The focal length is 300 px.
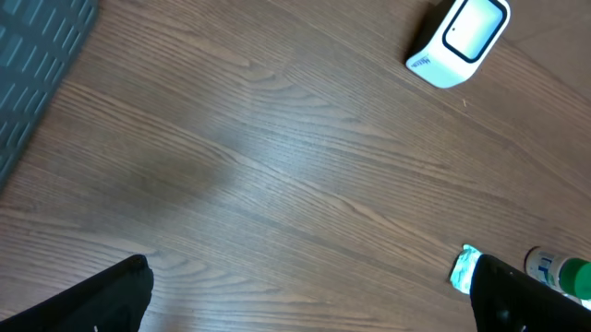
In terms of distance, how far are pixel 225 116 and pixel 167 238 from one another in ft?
0.595

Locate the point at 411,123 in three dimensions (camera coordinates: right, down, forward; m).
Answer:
(0.188, -0.072, 0.491)

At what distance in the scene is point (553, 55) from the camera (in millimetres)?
567

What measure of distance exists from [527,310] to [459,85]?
0.527 m

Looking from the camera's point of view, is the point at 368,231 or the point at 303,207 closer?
the point at 303,207

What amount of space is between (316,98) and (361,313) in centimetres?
35.2

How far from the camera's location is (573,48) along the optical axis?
580 millimetres

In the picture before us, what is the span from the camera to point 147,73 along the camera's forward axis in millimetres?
381

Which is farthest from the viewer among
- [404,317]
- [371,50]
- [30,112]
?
[404,317]

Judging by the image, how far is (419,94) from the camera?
1.615 ft

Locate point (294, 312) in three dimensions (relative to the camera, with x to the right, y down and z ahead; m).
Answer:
(-0.004, 0.221, 0.455)

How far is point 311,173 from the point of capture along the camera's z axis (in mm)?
449

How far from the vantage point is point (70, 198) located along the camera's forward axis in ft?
1.201

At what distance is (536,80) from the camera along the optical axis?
560 millimetres

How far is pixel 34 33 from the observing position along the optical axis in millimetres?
248

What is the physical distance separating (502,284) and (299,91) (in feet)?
1.270

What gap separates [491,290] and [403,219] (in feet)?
1.423

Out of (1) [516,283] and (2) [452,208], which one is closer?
(1) [516,283]

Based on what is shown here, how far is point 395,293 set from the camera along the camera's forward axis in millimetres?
503

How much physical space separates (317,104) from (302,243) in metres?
0.208

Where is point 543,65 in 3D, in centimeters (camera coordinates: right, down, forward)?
(46.8, -19.3, 56.2)

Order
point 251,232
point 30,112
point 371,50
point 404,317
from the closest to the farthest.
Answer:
point 30,112 → point 251,232 → point 371,50 → point 404,317
